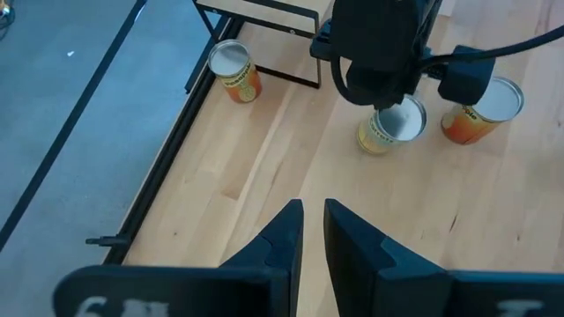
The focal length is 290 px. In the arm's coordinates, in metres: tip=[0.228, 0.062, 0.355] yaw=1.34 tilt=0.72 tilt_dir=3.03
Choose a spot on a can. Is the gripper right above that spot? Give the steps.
Can: at (471, 121)
Where the gripper would land: (315, 255)
Error right in the image ≈ 0.227 m
Error up in the image ≈ 0.175 m
Image right, in the arm's axes = (cos(yaw), sin(yaw)) = (cos(1.34), sin(1.34)) = (0.229, 0.973)
Image up, in the arm's axes = (-sin(yaw), cos(yaw)) = (-0.973, 0.229)
Move = error right * image right + error up * image up = 0.227 * (0.229, 0.973) + 0.175 * (-0.973, 0.229) = (-0.118, 0.261) m
Target = tip + move = (0.228, 0.062) + (-0.118, 0.261) = (0.110, 0.323) m
Distance to move = sqrt((-0.118)^2 + 0.261^2) = 0.286 m
Lined up (within 0.02 m)? 0.286 >= 0.02, so no
